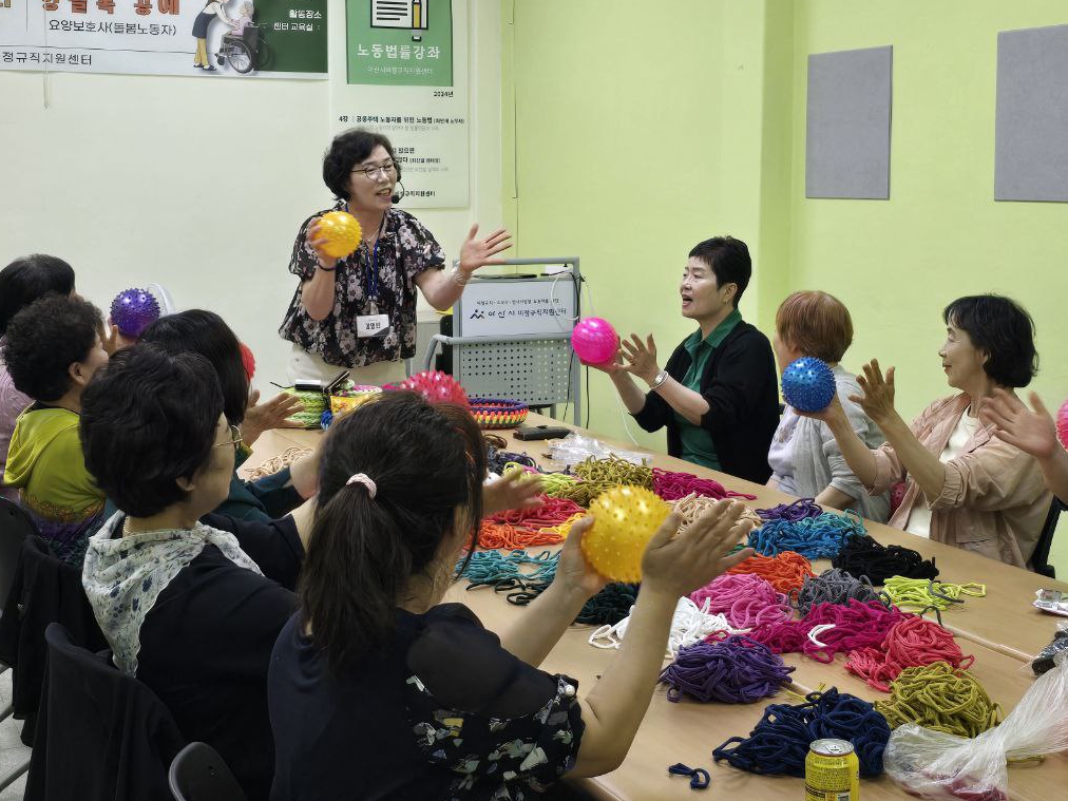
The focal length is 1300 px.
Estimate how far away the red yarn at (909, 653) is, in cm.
229.3
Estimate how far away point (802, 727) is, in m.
1.92
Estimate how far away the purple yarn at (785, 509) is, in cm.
321.9
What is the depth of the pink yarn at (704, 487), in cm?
343.9
